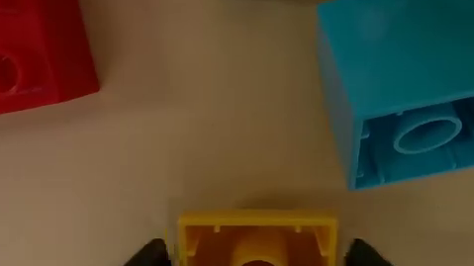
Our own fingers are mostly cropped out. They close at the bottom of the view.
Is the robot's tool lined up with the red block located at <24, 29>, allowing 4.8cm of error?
no
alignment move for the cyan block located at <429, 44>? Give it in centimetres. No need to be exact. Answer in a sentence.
It needs 3cm right and 5cm up.
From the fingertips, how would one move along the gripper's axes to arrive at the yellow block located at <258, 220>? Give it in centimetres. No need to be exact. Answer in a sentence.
0cm right, 2cm up and 1cm back to get there.
